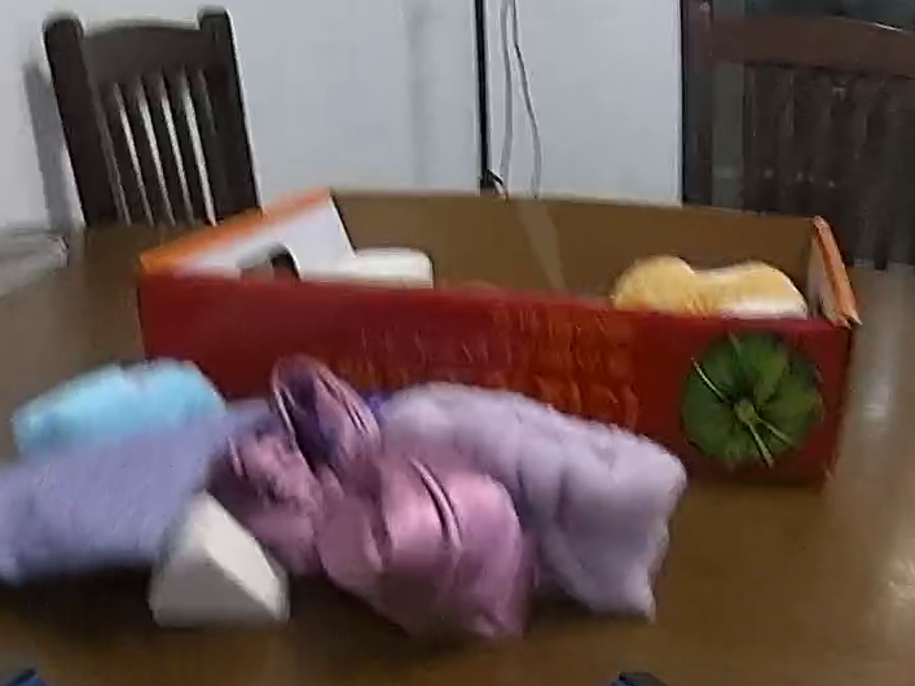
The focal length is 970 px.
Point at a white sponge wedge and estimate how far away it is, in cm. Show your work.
Location: (215, 571)
Edges: (219, 501), (219, 627)
Span in pixels = 627 - 501 = 126 px
True span: about 4.0 cm
Depth = focal length * true span / span in pixels = 970 * 4.0 / 126 = 30.8 cm
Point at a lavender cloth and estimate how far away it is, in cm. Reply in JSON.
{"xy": [69, 504], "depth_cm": 30.5}
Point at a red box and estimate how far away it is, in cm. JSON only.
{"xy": [497, 341], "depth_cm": 38.8}
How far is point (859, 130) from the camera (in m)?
1.326
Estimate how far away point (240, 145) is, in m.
1.324
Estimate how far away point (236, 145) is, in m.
1.319
